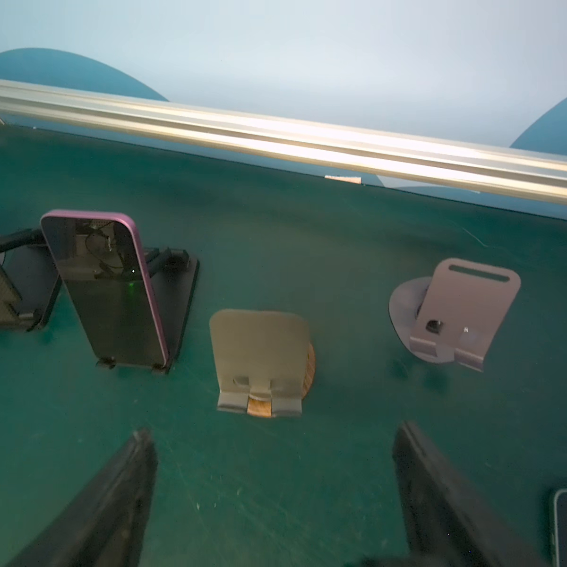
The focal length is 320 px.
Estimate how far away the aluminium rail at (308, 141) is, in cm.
32.8
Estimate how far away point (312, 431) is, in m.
0.282
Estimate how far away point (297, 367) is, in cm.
23.6
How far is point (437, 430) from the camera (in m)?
0.276
